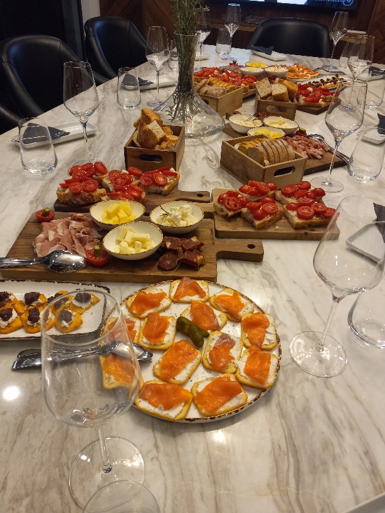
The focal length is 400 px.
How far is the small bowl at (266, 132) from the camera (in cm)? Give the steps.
Edges: (247, 131), (285, 134)
True span ≈ 10.5 cm
Span in the image = √((285 - 247)² + (134 - 131)²) = 38 px
Depth = focal length · true span / span in the image = 400 · 10.5 / 38 = 110.5 cm
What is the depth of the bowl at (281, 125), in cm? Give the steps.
Edges: (264, 118), (296, 131)
True span ≈ 10.3 cm
Span in the image = √((296 - 264)² + (131 - 118)²) = 35 px
Depth = focal length · true span / span in the image = 400 · 10.3 / 35 = 117.7 cm
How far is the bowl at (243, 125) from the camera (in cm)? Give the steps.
Edges: (228, 121), (262, 125)
True span ≈ 10.6 cm
Span in the image = √((262 - 228)² + (125 - 121)²) = 34 px
Depth = focal length · true span / span in the image = 400 · 10.6 / 34 = 124.7 cm
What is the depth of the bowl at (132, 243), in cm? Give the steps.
Edges: (104, 248), (162, 233)
True span ≈ 11.0 cm
Span in the image = √((162 - 104)² + (248 - 233)²) = 60 px
Depth = focal length · true span / span in the image = 400 · 11.0 / 60 = 73.3 cm
